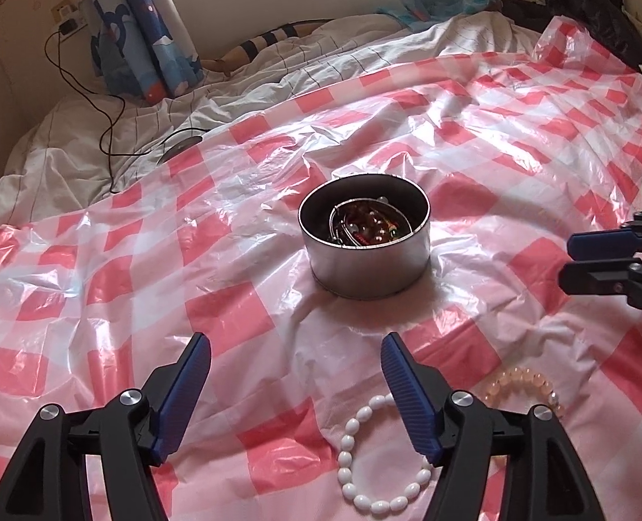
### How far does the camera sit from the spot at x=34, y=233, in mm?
314 mm.

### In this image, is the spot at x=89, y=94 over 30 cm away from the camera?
Yes.

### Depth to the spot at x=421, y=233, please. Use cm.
19.2 cm.

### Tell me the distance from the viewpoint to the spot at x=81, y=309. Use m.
0.238 m.

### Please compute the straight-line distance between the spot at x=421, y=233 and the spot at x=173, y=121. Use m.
0.632 m.

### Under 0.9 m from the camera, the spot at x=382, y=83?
Yes.

